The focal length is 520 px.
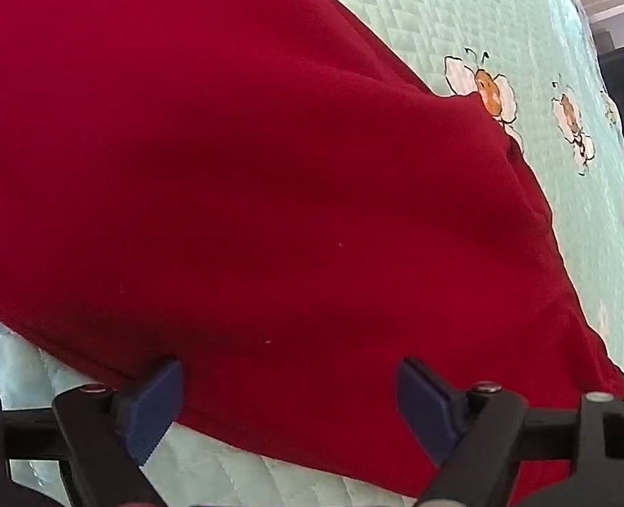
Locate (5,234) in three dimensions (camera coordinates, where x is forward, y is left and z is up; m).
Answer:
(0.114, 0.077, 0.004)

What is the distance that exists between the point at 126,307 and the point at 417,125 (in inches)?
5.92

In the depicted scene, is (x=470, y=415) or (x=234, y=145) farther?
(x=234, y=145)

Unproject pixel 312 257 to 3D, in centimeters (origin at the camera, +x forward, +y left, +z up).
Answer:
(18.0, 0.0, -0.1)

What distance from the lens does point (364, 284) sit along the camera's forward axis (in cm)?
19.5

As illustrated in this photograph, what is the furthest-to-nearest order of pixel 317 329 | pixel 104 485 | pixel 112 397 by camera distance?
1. pixel 317 329
2. pixel 112 397
3. pixel 104 485

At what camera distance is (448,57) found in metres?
0.348

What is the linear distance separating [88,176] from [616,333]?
0.652m

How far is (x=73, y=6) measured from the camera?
125mm

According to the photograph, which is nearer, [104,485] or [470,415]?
[104,485]

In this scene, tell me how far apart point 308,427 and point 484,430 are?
0.103 metres

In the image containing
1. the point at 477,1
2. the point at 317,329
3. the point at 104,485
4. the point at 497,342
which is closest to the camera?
the point at 104,485

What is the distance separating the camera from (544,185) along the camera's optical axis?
45.3cm

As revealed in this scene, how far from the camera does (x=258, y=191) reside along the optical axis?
0.167 meters

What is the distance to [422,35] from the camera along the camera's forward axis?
0.325 metres

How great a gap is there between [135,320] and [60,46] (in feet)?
0.263

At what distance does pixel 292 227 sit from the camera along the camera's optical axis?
175 mm

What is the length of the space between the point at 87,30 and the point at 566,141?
0.578 m

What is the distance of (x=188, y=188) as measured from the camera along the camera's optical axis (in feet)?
0.489

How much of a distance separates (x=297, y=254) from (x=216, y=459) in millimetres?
74

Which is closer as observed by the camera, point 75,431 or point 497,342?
point 75,431

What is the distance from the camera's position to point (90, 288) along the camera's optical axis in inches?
5.07

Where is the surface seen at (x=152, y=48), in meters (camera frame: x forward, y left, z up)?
(0.141, 0.048, 0.062)
